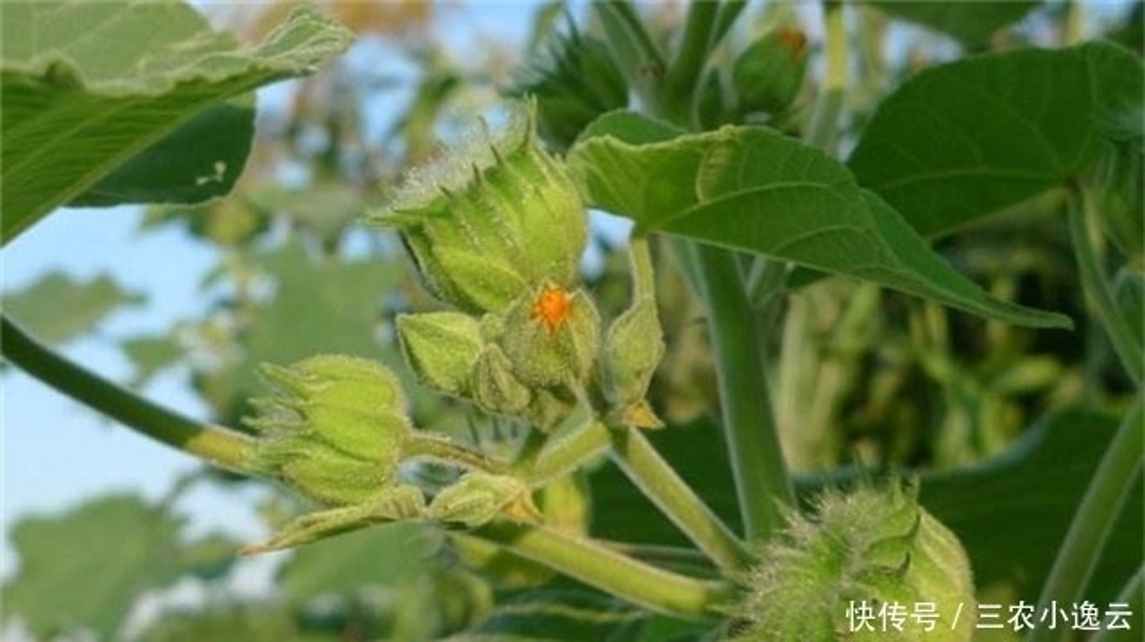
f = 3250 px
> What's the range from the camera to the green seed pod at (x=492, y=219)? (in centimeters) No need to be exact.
32 centimetres
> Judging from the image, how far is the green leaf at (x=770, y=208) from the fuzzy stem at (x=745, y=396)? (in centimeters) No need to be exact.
4 centimetres
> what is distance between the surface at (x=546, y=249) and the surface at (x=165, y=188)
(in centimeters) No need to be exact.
8 centimetres
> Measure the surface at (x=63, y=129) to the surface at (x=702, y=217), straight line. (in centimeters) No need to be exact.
7 centimetres
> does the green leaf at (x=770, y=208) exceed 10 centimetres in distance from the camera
yes
